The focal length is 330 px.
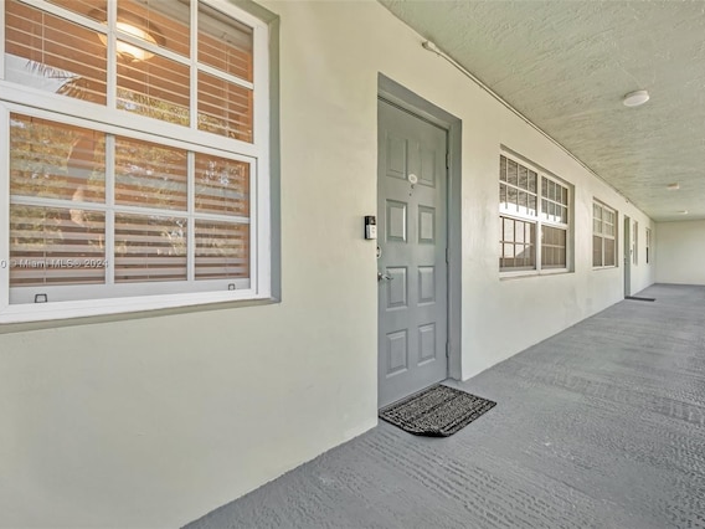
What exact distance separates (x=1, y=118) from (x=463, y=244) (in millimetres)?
2746

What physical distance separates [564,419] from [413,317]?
1162mm

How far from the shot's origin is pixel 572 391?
265 centimetres

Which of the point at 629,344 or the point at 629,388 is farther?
the point at 629,344

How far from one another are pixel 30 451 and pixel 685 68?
4668 millimetres

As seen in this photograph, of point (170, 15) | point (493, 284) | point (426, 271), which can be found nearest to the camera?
point (170, 15)

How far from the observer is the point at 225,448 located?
56.0 inches

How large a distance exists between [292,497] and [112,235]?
1335 millimetres

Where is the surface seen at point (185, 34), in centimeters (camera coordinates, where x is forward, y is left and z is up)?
(140, 71, 98)

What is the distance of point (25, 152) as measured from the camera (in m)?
1.04

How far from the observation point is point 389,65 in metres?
2.16

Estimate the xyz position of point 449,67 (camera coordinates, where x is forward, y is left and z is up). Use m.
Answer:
(2.66, -0.78, 1.58)

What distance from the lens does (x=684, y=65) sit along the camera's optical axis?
271 cm

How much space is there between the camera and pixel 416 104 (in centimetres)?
248

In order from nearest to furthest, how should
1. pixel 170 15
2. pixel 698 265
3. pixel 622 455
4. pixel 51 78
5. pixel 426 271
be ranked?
pixel 51 78, pixel 170 15, pixel 622 455, pixel 426 271, pixel 698 265

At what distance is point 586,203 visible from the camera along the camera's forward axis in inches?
223

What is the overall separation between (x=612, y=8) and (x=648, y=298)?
9125 mm

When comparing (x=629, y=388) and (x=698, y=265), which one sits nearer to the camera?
(x=629, y=388)

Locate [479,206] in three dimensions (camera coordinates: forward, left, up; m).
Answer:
(3.03, -1.16, 0.53)

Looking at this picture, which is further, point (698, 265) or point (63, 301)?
point (698, 265)

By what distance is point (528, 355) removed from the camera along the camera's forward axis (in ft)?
11.7

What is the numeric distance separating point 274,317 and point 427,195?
1692mm

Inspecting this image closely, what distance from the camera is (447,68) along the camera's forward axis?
2639 millimetres
